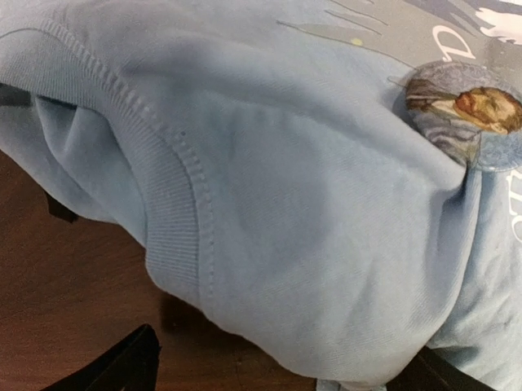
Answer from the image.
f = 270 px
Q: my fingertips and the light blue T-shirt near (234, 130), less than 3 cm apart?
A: no
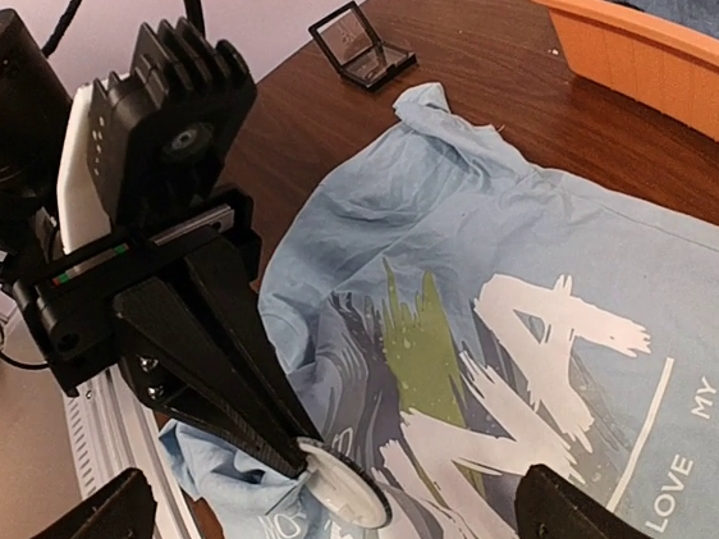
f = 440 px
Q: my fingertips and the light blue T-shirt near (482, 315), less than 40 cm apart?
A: yes
